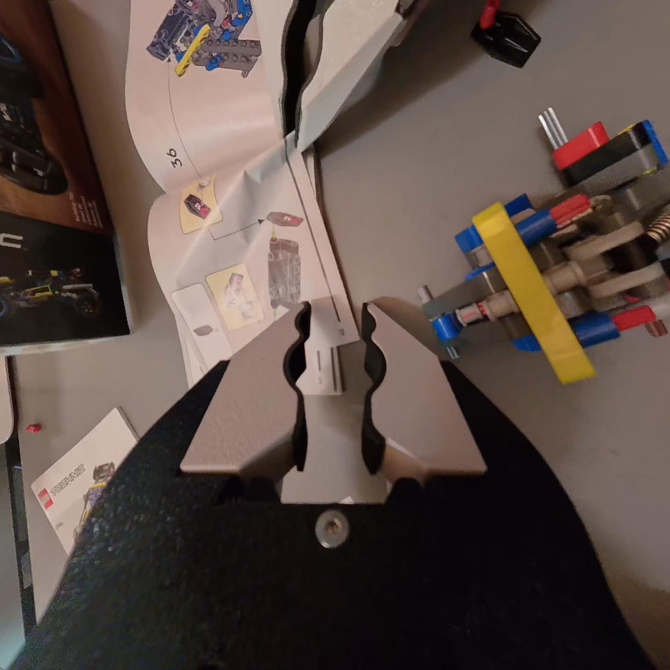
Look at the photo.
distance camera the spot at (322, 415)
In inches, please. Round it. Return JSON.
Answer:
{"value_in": 7}
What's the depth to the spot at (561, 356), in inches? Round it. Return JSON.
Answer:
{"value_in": 3}
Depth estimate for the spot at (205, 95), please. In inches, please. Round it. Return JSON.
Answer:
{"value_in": 6}
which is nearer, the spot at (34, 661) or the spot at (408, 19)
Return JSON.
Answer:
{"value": "spot at (34, 661)"}
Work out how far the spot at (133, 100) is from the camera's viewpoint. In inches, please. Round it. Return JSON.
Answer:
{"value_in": 7}
